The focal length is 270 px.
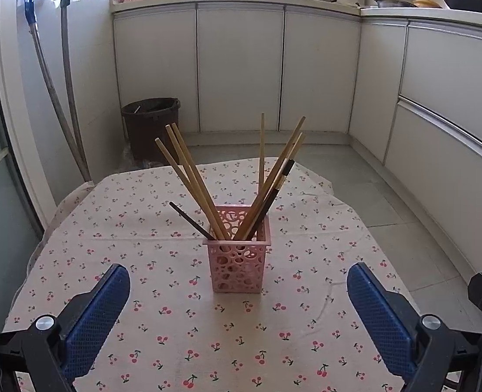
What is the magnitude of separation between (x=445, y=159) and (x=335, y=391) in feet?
2.654

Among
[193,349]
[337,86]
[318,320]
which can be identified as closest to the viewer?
[193,349]

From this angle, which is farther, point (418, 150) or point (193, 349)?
point (418, 150)

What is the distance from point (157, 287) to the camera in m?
0.365

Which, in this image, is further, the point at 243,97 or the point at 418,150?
the point at 243,97

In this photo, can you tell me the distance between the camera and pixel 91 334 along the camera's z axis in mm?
72

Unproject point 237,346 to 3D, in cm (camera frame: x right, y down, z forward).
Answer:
(-0.4, 18.4, 29.4)

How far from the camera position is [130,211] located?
0.506 m

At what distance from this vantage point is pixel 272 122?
1.360m

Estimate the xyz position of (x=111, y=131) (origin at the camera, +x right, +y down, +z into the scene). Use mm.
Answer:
(-600, -297, 1126)

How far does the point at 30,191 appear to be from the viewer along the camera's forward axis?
415 mm

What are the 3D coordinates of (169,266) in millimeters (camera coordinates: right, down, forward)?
(-112, 110, 404)

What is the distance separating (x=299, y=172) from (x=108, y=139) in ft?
2.893

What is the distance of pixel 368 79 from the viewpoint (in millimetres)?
1123

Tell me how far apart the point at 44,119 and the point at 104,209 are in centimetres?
36.4

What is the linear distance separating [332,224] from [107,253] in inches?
16.17

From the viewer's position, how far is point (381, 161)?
1107 millimetres

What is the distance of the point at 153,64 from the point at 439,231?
140.7 centimetres

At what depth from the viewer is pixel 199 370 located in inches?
10.38

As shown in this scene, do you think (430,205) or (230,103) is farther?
(230,103)

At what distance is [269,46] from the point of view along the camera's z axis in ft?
3.712

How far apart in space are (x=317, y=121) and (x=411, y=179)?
2.078ft

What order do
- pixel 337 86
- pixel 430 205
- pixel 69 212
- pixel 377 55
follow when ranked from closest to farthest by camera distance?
pixel 69 212, pixel 430 205, pixel 377 55, pixel 337 86
